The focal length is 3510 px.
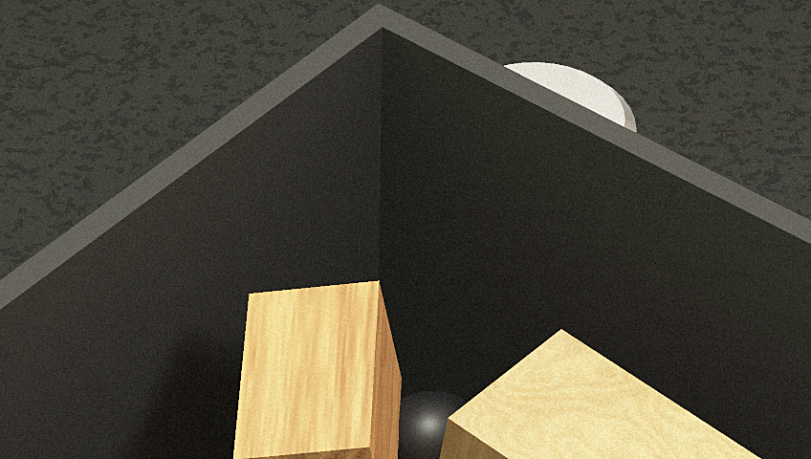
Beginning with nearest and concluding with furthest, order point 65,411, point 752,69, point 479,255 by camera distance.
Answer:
1. point 65,411
2. point 479,255
3. point 752,69

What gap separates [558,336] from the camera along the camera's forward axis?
105.1 cm

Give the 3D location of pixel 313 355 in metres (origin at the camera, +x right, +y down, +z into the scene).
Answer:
(-0.027, 0.037, 1.034)

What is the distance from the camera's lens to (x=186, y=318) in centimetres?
110.6

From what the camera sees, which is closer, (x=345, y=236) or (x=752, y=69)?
(x=345, y=236)

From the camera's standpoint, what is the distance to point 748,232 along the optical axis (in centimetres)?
106.3

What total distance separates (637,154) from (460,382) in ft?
0.49

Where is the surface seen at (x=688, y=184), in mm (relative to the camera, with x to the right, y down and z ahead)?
(86, -14, 1069)

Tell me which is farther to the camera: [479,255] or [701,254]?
[479,255]

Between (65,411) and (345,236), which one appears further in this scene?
(345,236)

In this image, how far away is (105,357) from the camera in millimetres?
1077

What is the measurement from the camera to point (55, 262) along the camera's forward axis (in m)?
1.04

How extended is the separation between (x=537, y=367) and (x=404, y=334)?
0.17 meters

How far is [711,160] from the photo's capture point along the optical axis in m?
1.34

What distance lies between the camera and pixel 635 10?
141.4 cm

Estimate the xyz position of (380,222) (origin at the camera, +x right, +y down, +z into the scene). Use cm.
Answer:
(-0.9, -0.2, 117.8)

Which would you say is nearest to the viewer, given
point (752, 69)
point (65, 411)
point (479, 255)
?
point (65, 411)

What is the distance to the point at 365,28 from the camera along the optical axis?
1124mm

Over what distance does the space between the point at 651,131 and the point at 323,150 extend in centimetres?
25.8

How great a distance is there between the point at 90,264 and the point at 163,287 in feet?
0.14

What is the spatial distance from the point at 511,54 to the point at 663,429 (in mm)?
387

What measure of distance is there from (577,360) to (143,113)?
14.17 inches

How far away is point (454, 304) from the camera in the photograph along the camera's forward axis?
1.18m
